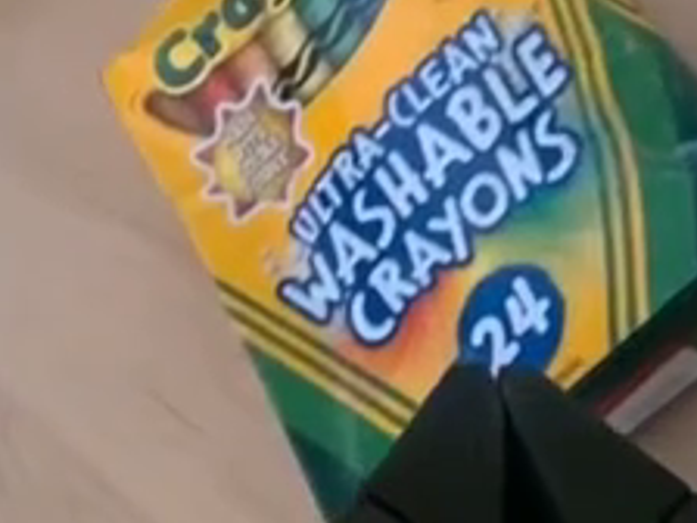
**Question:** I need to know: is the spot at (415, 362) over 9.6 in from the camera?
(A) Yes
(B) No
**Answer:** (B) No

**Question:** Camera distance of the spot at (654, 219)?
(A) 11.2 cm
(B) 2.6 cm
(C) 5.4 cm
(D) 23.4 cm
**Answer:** (A) 11.2 cm

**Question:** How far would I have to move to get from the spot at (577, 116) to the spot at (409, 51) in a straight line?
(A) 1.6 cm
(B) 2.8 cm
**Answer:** (B) 2.8 cm

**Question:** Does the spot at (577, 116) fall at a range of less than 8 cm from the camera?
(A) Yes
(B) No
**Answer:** (B) No

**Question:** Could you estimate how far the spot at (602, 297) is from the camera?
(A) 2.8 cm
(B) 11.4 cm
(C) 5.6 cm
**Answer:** (B) 11.4 cm

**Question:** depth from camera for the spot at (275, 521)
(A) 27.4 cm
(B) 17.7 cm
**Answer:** (B) 17.7 cm

